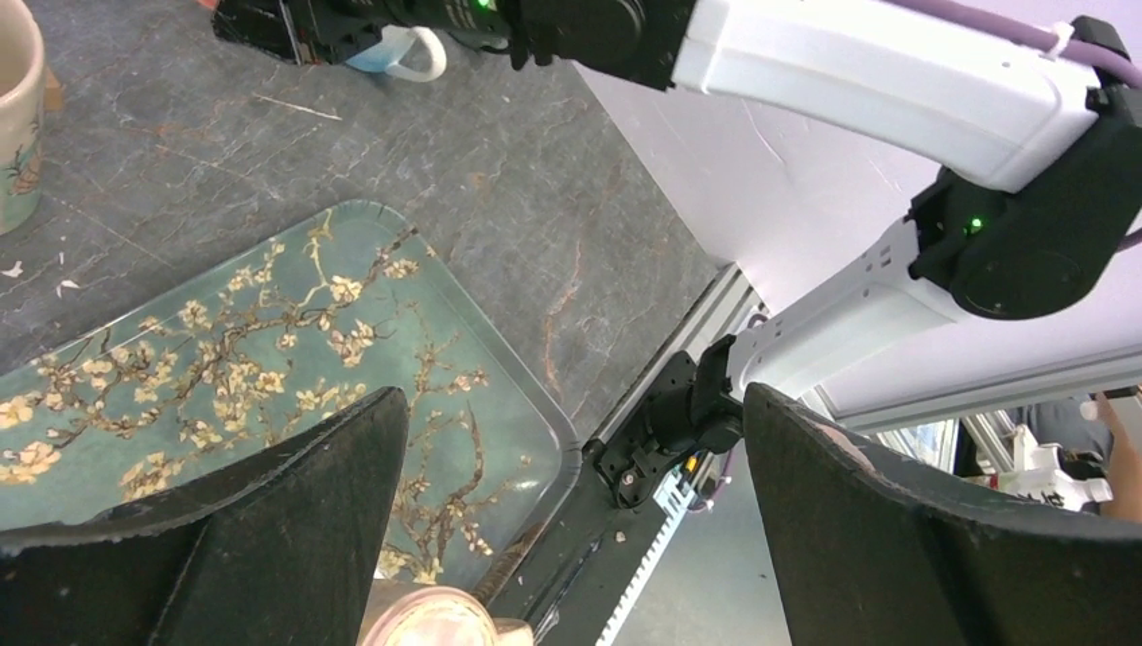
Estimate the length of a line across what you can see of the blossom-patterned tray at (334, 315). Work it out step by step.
True span ≈ 35.3 cm
Edge pixels: (58, 350), (562, 413)
Span in pixels = √((562 - 58)² + (413 - 350)²) = 508 px
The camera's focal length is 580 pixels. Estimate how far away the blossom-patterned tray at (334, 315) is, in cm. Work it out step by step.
Depth = focal length · true span / span in pixels = 580 · 35.3 / 508 = 40.3 cm
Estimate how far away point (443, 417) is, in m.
0.469
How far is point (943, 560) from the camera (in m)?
0.067
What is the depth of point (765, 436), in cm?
13.0
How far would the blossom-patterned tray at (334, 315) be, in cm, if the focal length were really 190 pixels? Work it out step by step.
Depth = focal length · true span / span in pixels = 190 · 35.3 / 508 = 13.2 cm
